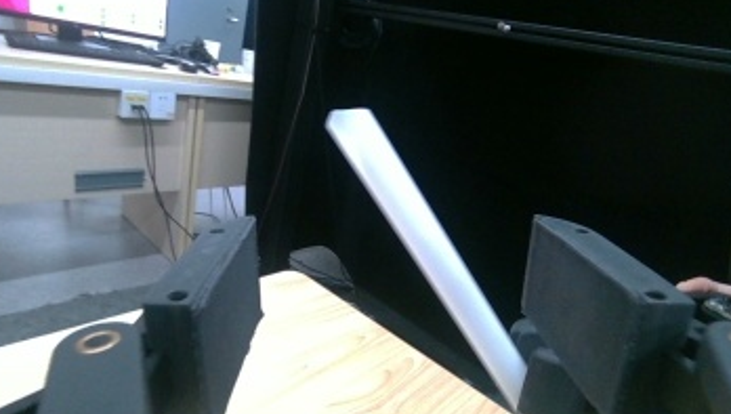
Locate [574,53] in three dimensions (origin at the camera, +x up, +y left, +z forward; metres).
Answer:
(0.338, -0.460, 1.034)

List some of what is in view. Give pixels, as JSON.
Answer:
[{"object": "stick", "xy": [406, 211]}]

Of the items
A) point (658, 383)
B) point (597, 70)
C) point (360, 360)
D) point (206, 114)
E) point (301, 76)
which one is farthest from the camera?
point (206, 114)

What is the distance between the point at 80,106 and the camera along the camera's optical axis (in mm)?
1279

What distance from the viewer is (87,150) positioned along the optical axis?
1330 mm

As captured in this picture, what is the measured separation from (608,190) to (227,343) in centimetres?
109.9

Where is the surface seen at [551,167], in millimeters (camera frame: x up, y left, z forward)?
(94, -440, 1103)

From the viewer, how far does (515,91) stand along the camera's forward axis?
45.02 inches

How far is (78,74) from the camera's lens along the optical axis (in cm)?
123.6

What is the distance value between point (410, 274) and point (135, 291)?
0.94 meters

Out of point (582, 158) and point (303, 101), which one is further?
point (303, 101)

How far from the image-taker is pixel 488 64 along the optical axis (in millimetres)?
1186

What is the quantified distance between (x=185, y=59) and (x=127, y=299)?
0.88 m

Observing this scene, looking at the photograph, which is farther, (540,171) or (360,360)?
(540,171)

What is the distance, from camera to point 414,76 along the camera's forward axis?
134.9cm

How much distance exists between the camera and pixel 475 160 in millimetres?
1242

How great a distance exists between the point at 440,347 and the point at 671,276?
677 millimetres

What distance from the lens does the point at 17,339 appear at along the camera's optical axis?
46.90 inches
